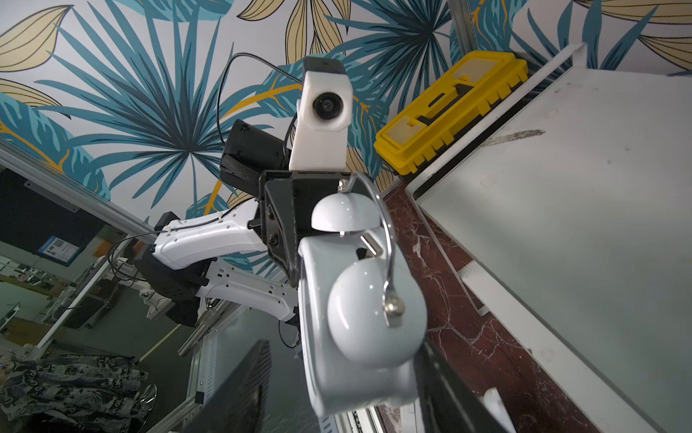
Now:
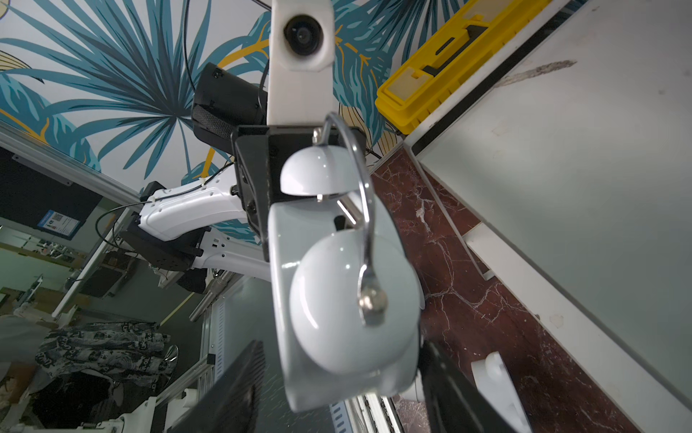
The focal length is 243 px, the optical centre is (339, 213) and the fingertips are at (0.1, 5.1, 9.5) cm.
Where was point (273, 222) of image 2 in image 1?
[307, 252]
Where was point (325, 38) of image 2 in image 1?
[345, 108]
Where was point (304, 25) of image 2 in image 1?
[329, 98]
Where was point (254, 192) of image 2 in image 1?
[282, 227]
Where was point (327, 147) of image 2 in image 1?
[350, 194]
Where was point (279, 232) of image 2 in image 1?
[314, 261]
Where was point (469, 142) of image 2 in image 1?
[462, 190]
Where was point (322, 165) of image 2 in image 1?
[345, 208]
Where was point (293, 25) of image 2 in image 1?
[320, 98]
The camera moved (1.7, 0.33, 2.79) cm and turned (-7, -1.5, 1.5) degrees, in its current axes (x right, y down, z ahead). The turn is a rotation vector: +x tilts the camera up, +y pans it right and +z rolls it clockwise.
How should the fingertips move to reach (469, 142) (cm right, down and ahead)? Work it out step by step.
Same point in image 1: (462, 190)
Lens distortion: small, but non-square pixels can throw off triangulation
Estimated depth ≈ 20.2 cm
Right of the camera ≈ 10.8 cm
Down from the camera ≈ -5.5 cm
Offset = (right, down, depth) - fingertips = (10.8, -5.5, 20.2) - (0.1, 5.1, 9.5) = (10.7, -10.6, 10.7) cm
Would closing now pinch that exact spot? no
